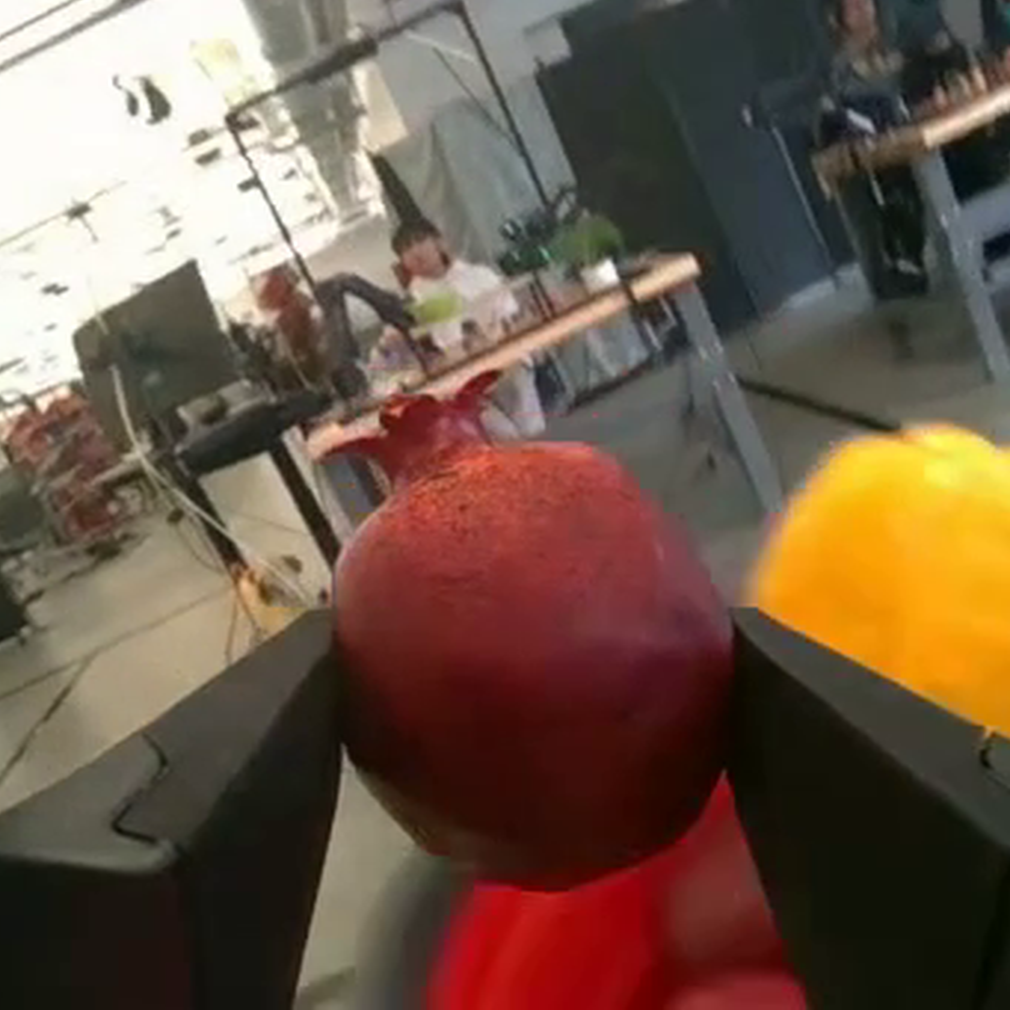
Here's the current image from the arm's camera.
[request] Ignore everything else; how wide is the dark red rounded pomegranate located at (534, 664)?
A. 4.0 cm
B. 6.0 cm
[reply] A
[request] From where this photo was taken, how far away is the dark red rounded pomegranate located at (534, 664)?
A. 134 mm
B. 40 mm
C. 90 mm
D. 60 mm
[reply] C
